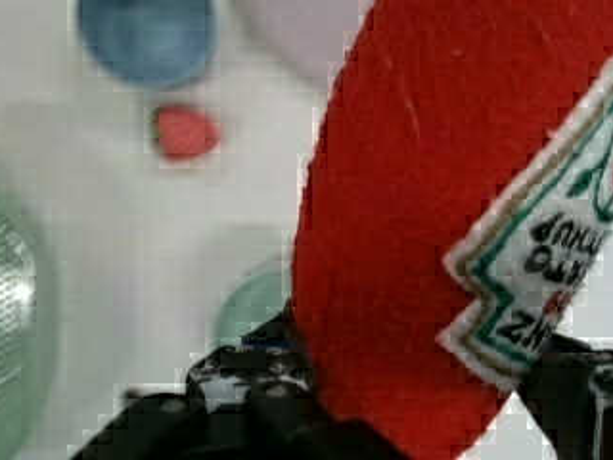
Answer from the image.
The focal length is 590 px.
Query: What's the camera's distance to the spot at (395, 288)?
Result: About 111 mm
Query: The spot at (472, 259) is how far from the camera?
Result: About 104 mm
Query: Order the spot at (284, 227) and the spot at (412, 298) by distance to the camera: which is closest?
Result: The spot at (412, 298)
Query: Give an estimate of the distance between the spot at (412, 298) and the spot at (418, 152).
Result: About 28 mm
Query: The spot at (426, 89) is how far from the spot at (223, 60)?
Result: About 438 mm
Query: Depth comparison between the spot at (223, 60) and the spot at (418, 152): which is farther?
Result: The spot at (223, 60)
